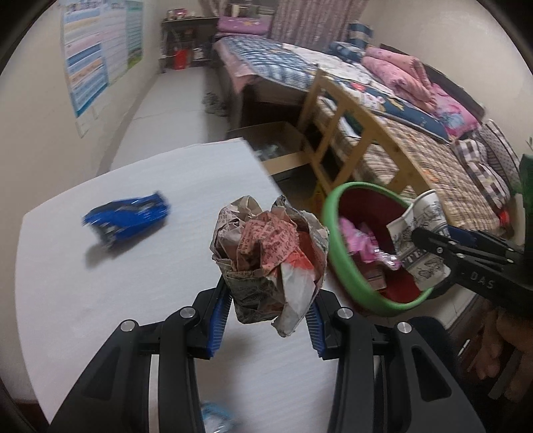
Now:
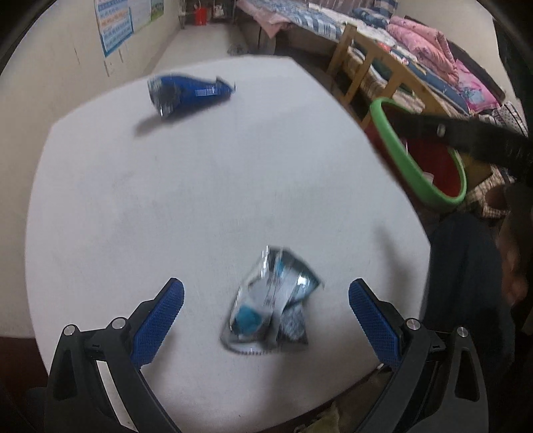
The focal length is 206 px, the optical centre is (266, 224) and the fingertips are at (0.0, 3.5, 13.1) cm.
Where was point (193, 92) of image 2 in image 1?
[129, 224]
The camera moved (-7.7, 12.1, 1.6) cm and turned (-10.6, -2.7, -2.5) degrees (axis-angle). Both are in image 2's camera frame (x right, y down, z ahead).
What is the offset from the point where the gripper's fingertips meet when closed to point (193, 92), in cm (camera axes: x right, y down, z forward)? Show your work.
In image 1: (129, 224)
Lens distortion: too large to triangulate
Estimated depth ≈ 20.6 cm
Right of the camera ≈ -9.1 cm
Down from the camera ≈ -16.5 cm
From the fingertips = (right, down, depth) - fingertips = (-9.1, -16.5, 20.6) - (0.0, 3.5, 13.1) = (-9.1, -20.0, 7.5) cm
Would the fingertips close on that exact spot? no
